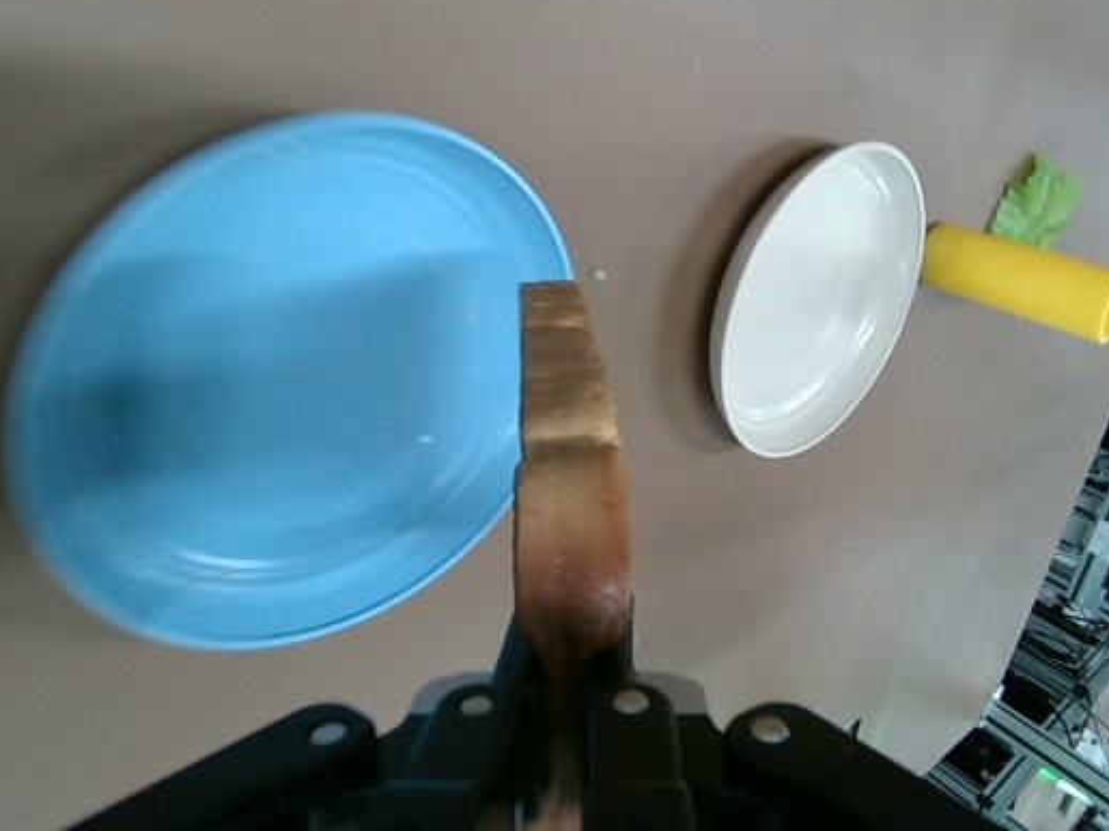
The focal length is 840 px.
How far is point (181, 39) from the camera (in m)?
0.24
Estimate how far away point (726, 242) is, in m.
0.46
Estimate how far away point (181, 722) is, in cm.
32.6
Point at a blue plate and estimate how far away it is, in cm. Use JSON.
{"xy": [261, 405], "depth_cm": 29.4}
